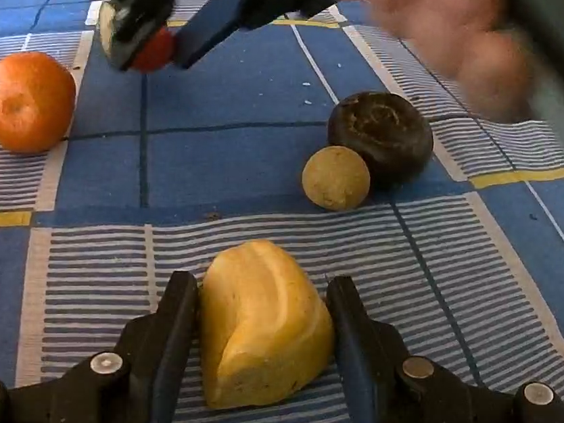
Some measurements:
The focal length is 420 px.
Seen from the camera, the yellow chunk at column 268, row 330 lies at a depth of 9 centimetres.
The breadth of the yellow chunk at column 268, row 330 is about 3 centimetres.
